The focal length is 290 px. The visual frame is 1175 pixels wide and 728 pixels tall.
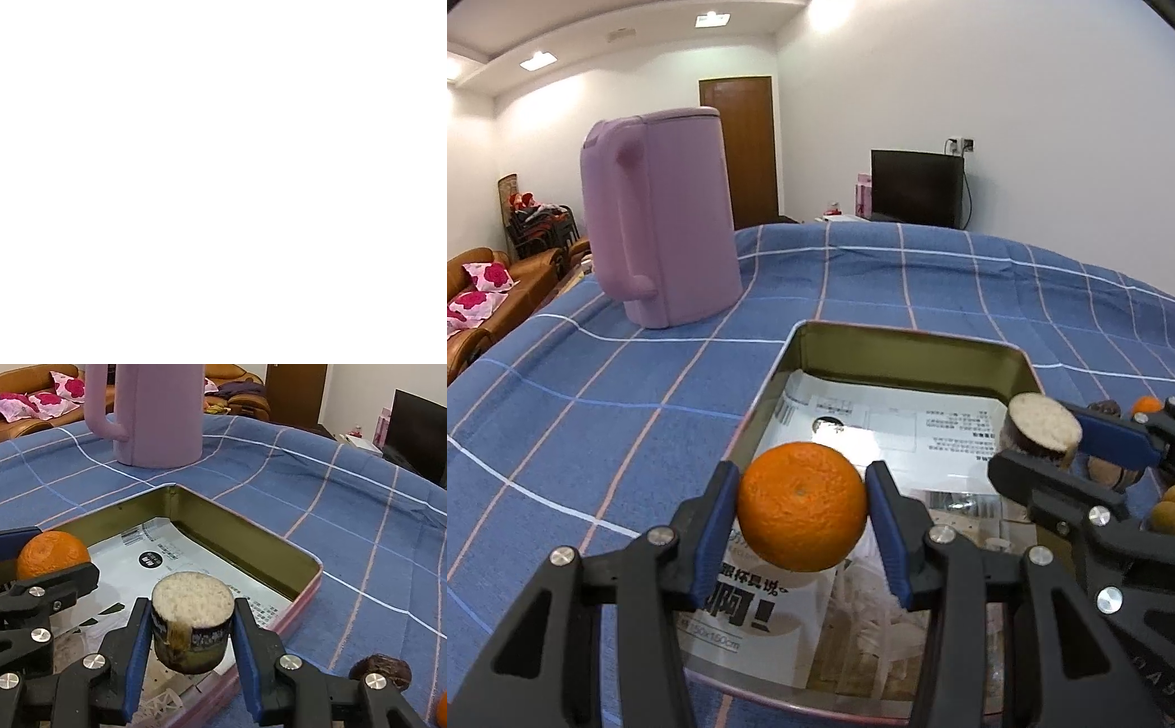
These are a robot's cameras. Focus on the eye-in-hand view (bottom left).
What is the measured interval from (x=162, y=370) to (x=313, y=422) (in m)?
4.268

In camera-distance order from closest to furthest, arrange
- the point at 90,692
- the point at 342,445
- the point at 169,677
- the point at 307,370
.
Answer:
the point at 90,692 → the point at 169,677 → the point at 342,445 → the point at 307,370

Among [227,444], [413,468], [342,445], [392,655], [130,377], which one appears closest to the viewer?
[392,655]

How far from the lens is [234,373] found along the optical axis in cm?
334.9

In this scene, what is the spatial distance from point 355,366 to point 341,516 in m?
3.348

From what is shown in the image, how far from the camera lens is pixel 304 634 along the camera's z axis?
0.629 ft

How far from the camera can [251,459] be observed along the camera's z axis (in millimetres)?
409

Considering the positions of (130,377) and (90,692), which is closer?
(90,692)

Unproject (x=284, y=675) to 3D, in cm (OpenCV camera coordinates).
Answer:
(1.7, 3.5, 7.4)

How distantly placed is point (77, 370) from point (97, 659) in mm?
3855

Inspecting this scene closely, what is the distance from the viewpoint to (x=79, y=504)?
277 mm

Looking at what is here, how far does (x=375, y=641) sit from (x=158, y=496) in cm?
21.1

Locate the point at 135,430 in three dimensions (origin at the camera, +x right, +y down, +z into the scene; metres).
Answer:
(-0.114, -0.152, 0.351)

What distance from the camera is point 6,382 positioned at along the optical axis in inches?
67.56

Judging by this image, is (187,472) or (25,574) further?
(187,472)

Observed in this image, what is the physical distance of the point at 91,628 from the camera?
16.9cm

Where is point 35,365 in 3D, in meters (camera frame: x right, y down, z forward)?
(-2.003, -1.974, 2.229)

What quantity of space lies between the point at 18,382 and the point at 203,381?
2695 mm

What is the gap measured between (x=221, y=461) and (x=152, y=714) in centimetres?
35.8

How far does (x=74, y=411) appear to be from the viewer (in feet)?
7.011

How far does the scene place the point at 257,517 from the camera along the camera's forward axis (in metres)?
0.304

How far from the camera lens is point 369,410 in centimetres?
240.1

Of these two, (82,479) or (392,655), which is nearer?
(392,655)
